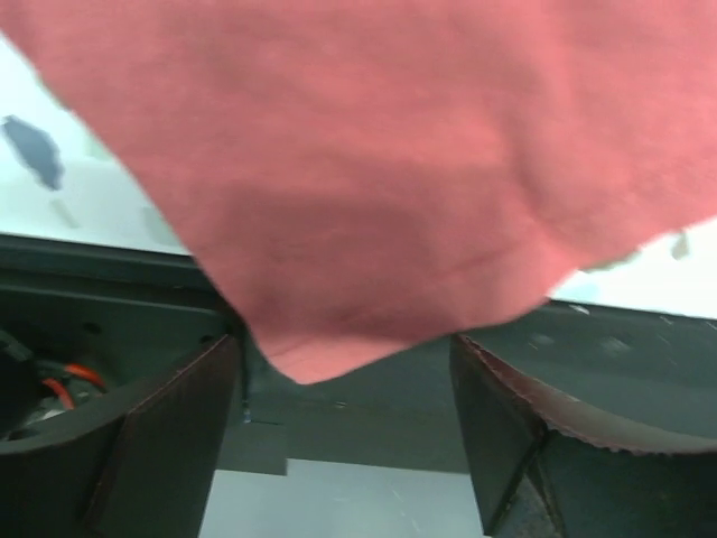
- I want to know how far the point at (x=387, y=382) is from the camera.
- Somewhere near 17.2 cm.
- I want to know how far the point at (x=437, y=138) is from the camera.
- Somewhere near 11.5 cm.
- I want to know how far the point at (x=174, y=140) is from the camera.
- Somewhere near 11.7 cm.
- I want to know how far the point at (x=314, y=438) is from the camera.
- Somewhere near 19.8 cm.
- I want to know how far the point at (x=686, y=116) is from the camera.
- Somewhere near 10.9 cm.
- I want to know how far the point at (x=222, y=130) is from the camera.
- Somewhere near 11.5 cm.
